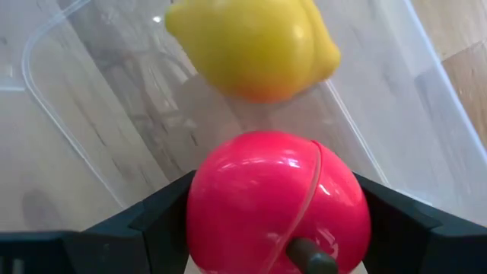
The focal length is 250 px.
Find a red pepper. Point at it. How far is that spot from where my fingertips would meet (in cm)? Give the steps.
Where the fingertips would meet: at (269, 180), depth ~ 10.9 cm
Red pepper: at (278, 202), depth ~ 6.4 cm
Forward = object depth - fingertip depth = 6.4 - 10.9 = -4.5 cm
Right of the fingertips ~ -0.2 cm
Down from the fingertips ~ -0.2 cm
Distance = sqrt(forward**2 + right**2 + down**2) = sqrt((-4.5)**2 + (-0.2)**2 + (-0.2)**2) = 4.5 cm
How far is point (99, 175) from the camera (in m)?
0.119
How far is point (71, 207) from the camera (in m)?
0.121
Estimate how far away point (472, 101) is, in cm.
12.7
